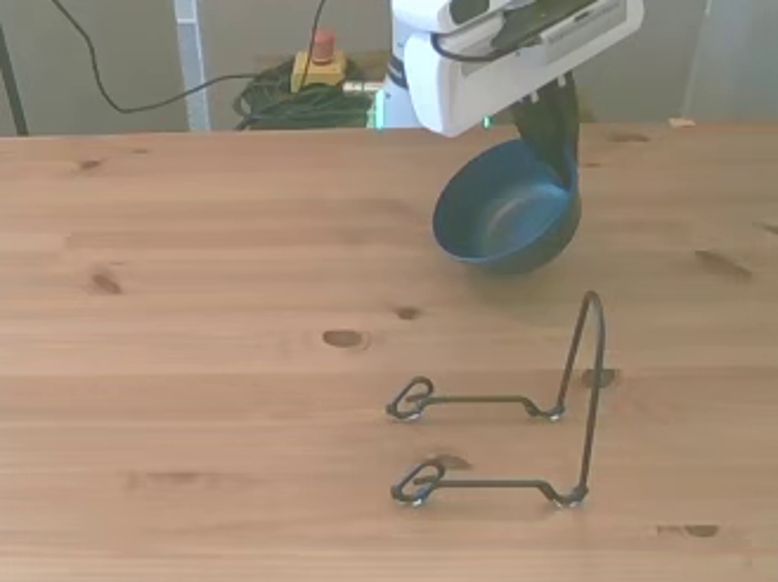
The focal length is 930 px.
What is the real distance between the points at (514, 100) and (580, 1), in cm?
8.6
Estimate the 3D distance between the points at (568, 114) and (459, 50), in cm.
12.5
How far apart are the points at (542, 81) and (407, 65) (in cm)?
10.7
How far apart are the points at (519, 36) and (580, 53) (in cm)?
5.8
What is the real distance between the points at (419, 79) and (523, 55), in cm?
8.3
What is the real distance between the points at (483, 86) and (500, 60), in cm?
2.2
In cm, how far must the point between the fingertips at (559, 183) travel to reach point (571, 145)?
3.8
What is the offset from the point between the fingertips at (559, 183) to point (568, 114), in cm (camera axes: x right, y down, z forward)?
-0.2, -5.3, -3.4
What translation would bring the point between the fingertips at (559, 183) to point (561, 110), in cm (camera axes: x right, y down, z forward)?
-0.9, -5.6, -3.9
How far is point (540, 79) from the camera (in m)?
0.692
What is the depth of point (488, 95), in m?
0.678
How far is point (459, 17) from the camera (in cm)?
63.0
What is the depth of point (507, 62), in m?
0.675
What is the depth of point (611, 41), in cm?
70.7
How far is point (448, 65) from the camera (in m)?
0.653
